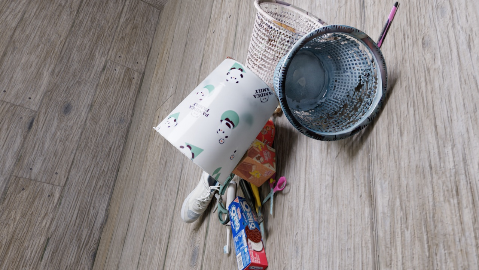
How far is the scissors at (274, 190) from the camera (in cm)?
90.6
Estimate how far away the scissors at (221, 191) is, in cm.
105.6
